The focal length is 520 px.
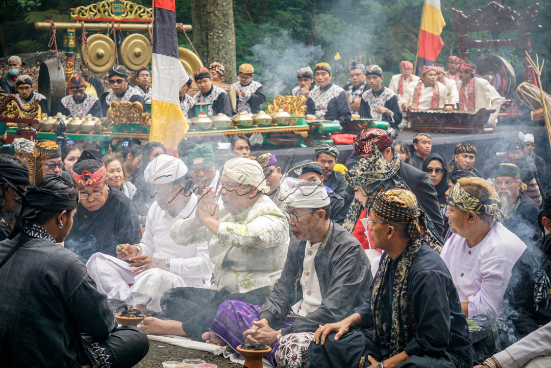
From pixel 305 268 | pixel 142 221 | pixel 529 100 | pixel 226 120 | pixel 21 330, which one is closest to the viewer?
pixel 21 330

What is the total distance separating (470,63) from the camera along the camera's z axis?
10.7 meters

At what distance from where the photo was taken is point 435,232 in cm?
373

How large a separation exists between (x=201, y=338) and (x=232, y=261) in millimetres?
602

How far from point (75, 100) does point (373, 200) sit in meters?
6.52

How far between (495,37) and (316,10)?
19.9 ft

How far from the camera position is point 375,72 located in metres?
8.30

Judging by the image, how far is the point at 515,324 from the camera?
2867mm

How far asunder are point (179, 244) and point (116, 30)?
7753 millimetres

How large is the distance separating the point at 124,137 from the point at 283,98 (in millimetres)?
2161

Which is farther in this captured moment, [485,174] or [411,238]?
[485,174]

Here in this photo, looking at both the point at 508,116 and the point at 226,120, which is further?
the point at 508,116

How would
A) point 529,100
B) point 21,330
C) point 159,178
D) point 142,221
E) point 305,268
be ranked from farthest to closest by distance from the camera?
point 529,100, point 142,221, point 159,178, point 305,268, point 21,330

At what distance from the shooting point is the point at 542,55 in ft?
44.1

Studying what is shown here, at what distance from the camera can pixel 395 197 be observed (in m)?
2.65

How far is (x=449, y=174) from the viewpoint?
532 centimetres

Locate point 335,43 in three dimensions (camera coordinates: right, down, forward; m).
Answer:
(1.74, -4.06, 15.12)

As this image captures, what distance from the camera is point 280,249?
3666mm

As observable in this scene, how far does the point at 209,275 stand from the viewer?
14.0 ft

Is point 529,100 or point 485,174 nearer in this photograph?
point 485,174

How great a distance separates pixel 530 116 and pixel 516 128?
78cm

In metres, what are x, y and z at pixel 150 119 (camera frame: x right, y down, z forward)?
(-1.54, -0.79, 6.41)

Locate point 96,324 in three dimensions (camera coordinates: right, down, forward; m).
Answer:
(-0.87, 0.68, 2.53)
